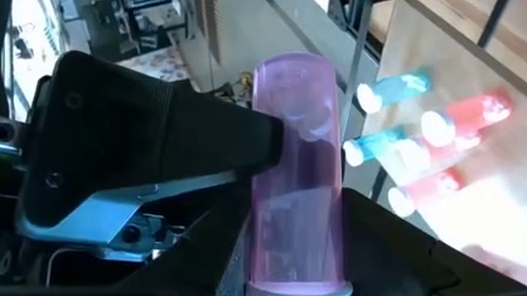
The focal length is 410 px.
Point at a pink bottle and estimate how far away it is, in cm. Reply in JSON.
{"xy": [296, 190], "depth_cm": 9.8}
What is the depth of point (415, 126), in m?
0.403
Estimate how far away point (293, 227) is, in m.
0.094
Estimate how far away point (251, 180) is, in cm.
11.0
